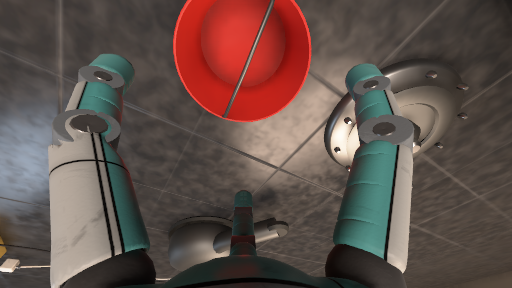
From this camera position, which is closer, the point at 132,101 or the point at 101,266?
the point at 101,266

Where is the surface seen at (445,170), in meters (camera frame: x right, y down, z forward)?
(0.709, 0.099, 0.678)

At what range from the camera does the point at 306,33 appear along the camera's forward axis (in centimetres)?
25.1

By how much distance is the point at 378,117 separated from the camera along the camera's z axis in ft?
0.24

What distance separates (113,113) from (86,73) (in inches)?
0.96

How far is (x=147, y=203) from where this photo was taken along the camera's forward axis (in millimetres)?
705

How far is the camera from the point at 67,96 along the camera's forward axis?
1.396 feet

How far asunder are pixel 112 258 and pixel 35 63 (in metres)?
0.58

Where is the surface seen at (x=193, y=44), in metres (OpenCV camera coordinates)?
(-0.112, -0.178, 0.325)

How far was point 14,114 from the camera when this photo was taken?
44.6 cm

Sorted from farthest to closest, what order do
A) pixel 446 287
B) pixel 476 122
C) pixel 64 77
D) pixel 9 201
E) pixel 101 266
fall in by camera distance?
pixel 446 287 > pixel 9 201 > pixel 476 122 > pixel 64 77 > pixel 101 266

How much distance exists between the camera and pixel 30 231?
2.578 ft

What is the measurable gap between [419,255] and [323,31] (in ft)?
5.46

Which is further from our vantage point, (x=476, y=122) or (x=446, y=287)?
(x=446, y=287)

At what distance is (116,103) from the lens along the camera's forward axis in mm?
78

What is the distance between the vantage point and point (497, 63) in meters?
0.43

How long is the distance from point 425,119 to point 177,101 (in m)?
0.64

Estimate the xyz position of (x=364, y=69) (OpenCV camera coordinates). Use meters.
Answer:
(0.060, -0.042, 0.101)

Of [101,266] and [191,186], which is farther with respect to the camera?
[191,186]

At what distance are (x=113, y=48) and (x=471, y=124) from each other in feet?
3.17

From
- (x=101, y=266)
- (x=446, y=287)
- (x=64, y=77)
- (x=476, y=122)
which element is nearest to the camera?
(x=101, y=266)

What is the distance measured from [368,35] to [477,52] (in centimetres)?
27.3

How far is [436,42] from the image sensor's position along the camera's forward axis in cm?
39.6
